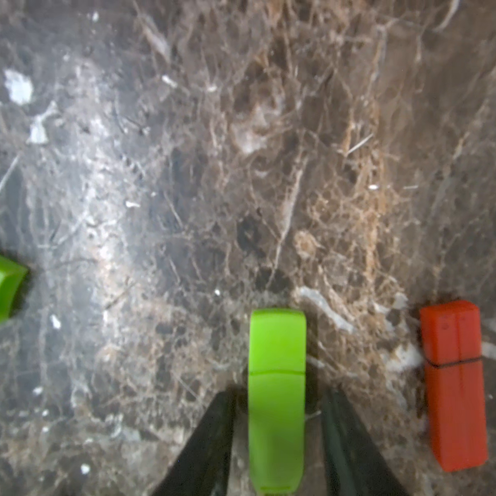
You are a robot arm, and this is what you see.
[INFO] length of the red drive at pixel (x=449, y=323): 2 inches
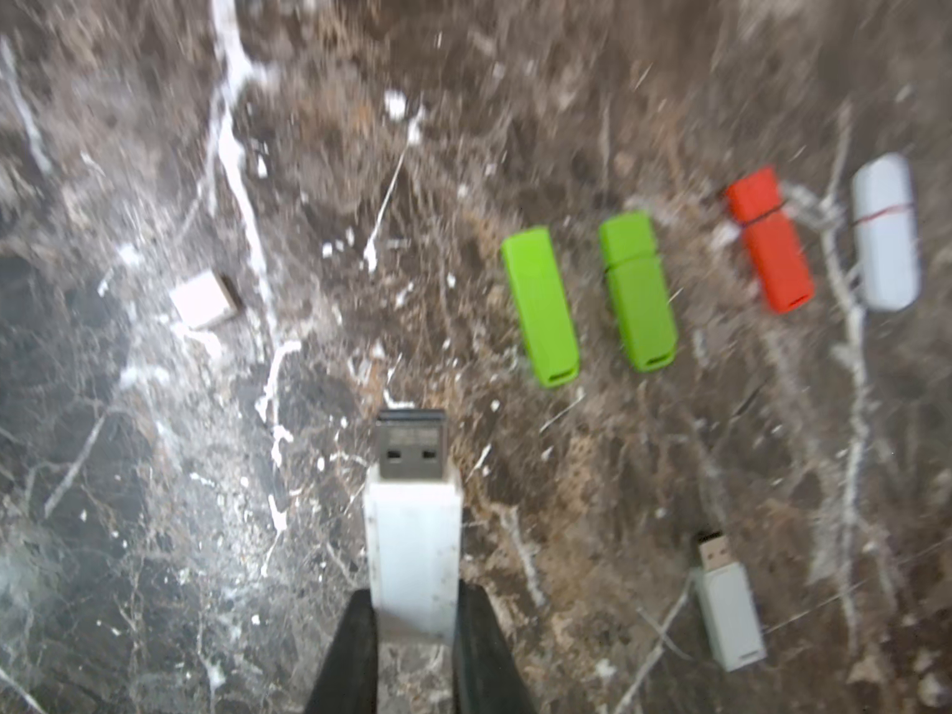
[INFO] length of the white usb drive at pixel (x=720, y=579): 2 inches
